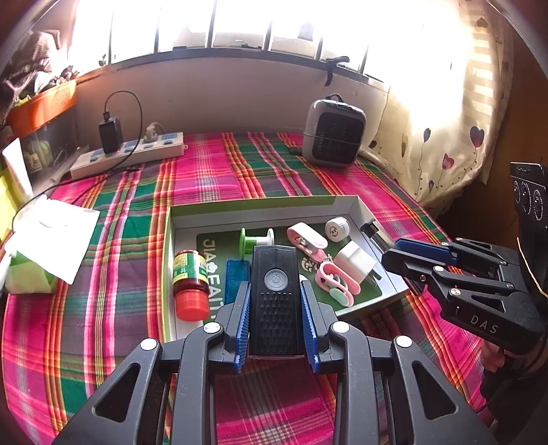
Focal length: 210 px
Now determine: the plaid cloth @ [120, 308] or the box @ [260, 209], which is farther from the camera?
the box
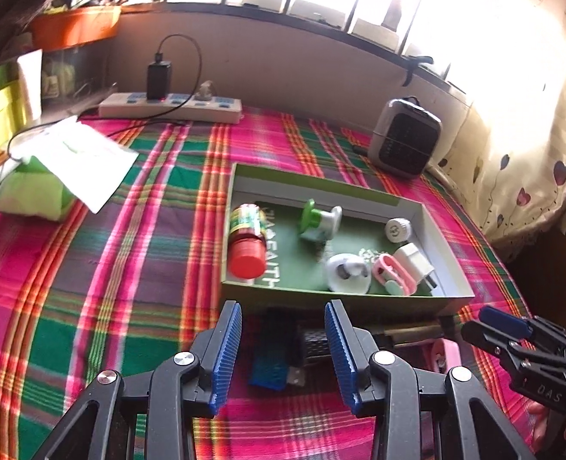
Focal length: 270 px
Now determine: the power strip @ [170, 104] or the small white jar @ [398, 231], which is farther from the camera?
the power strip
